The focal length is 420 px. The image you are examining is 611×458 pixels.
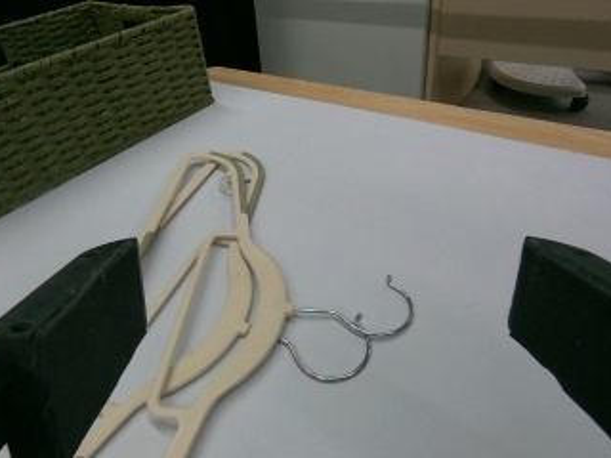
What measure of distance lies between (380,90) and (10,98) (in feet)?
4.597

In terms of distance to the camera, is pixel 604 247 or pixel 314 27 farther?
pixel 314 27

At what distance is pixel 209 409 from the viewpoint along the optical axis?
225 mm

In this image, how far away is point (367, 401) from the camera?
0.737 ft

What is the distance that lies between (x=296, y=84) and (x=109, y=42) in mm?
274

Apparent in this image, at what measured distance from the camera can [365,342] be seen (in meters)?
0.253

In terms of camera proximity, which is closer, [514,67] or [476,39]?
[476,39]

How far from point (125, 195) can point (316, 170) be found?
191mm

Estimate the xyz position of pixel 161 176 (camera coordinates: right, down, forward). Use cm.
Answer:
(-15.1, -5.5, 42.7)

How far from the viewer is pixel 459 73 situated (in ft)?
5.442

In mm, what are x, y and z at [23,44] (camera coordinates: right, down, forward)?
(-401, -263, 570)

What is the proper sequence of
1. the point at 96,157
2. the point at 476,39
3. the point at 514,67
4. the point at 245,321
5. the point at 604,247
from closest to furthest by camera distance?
1. the point at 245,321
2. the point at 604,247
3. the point at 96,157
4. the point at 476,39
5. the point at 514,67

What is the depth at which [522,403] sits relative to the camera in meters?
0.217

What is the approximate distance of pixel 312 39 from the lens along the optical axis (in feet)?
5.331

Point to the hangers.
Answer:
[220,315]

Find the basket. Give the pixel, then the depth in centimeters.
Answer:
[29,105], 38.7 centimeters

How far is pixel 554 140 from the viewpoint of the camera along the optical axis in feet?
1.448

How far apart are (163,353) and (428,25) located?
1429mm

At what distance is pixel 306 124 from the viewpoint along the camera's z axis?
48.6cm
